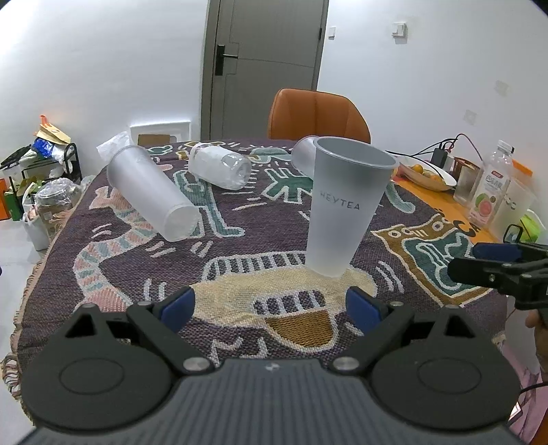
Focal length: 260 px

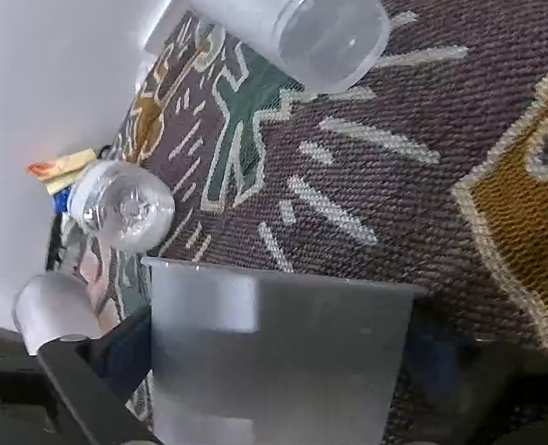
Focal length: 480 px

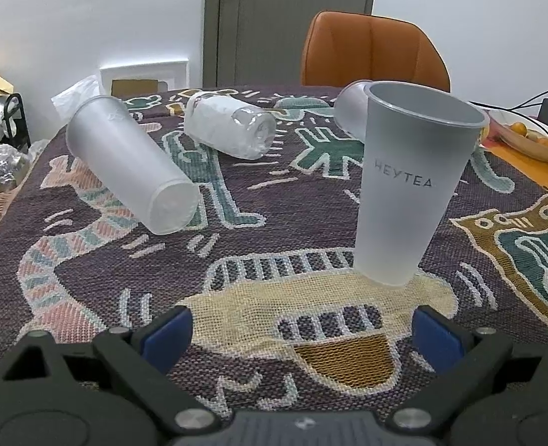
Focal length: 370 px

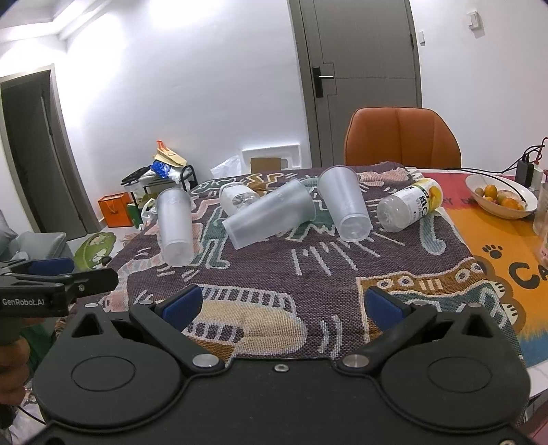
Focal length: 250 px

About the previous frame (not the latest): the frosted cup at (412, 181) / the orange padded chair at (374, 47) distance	89.2 centimetres
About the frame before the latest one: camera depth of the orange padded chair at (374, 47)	94.6 centimetres
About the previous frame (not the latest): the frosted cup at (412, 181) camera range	21.6 centimetres
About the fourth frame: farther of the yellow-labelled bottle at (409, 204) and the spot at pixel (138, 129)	the spot at pixel (138, 129)
